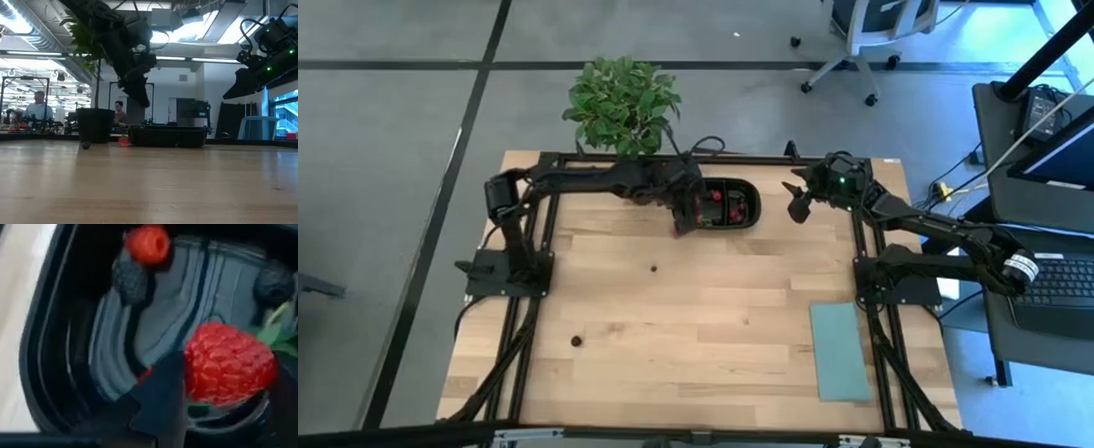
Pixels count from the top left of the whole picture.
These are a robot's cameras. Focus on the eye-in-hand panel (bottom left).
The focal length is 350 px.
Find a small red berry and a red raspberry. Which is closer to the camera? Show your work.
Small red berry: at (149, 242), depth ≈ 21.3 cm
Red raspberry: at (226, 364), depth ≈ 9.3 cm
Compare the depths: 9.3 < 21.3
Answer: red raspberry
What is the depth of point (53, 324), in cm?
18.9
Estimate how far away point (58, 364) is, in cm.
18.9
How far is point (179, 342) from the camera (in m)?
0.216
